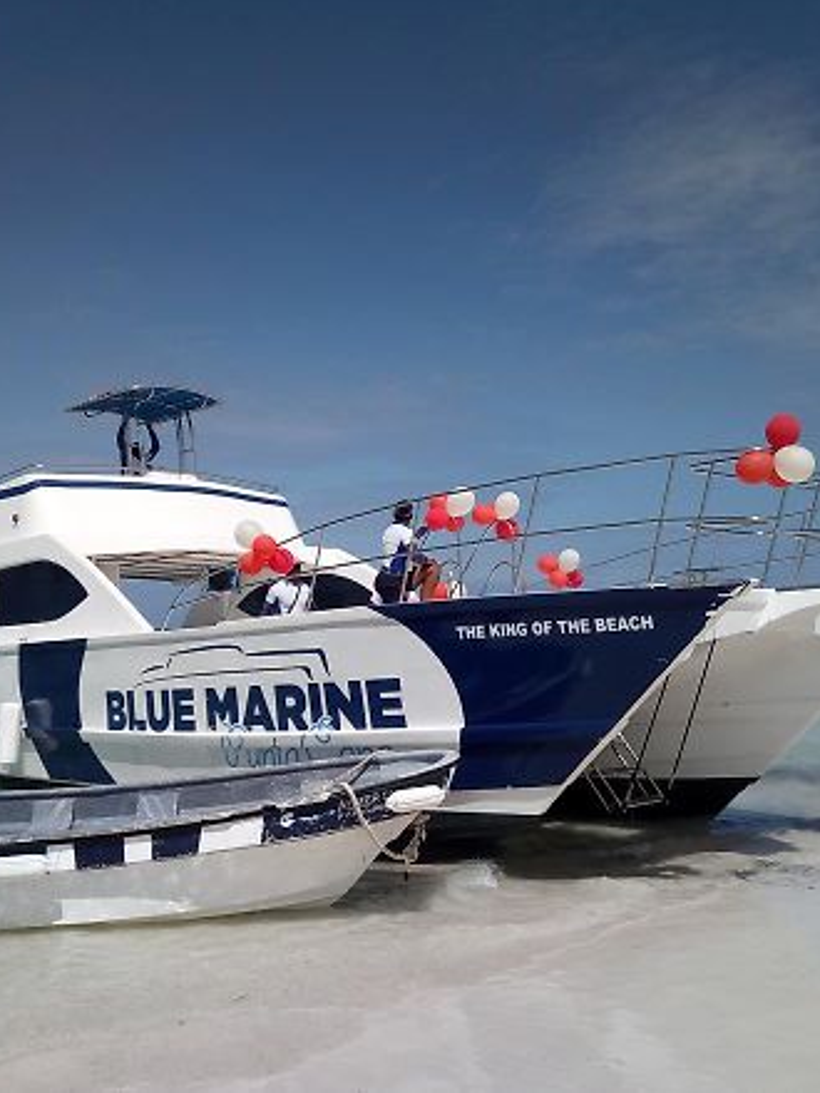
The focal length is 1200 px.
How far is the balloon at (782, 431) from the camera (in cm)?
814.8
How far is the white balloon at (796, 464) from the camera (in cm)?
805.5
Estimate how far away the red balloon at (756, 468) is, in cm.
828.1
